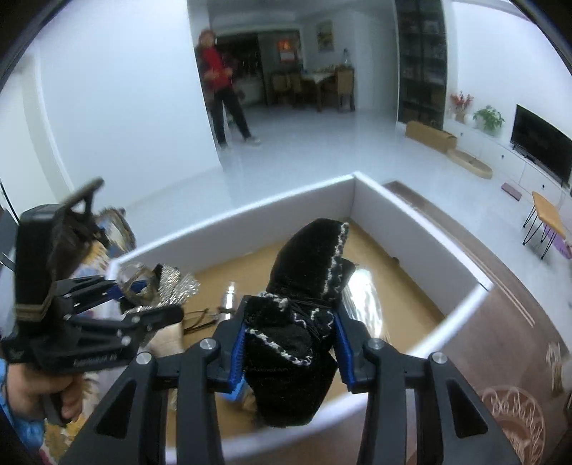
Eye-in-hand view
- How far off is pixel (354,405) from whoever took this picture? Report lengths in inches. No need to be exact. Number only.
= 5
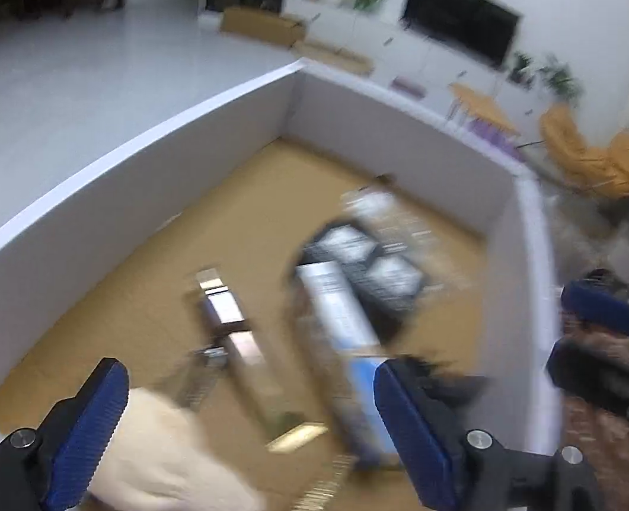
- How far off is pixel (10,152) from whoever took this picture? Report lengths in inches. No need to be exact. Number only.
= 42
